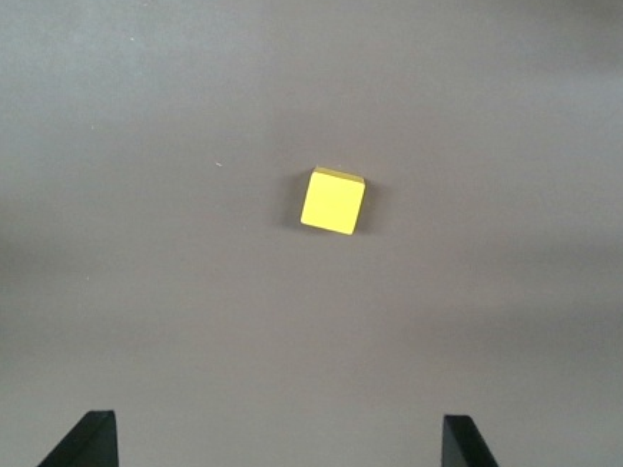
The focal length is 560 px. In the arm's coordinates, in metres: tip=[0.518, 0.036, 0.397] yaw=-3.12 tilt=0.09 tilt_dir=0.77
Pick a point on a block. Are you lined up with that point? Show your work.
Block: at (335, 192)
Where the gripper would land: (331, 223)
Offset right in the picture: about 0.005 m
Offset up in the picture: about 0.029 m
Picture right, in the arm's axes = (cos(yaw), sin(yaw)) = (cos(-3.12), sin(-3.12)) = (-1.000, -0.022)
Picture up, in the arm's axes = (-sin(yaw), cos(yaw)) = (0.022, -1.000)
Move = offset right * picture right + offset up * picture up = 0.005 * (-1.000, -0.022) + 0.029 * (0.022, -1.000) = (-0.004, -0.029) m
Target = tip + move = (0.518, 0.036) + (-0.004, -0.029) = (0.514, 0.007) m
Distance to move = sqrt((-0.004)^2 + (-0.029)^2) = 0.029 m
Lined up (within 0.02 m)? 0.029 >= 0.02, so no
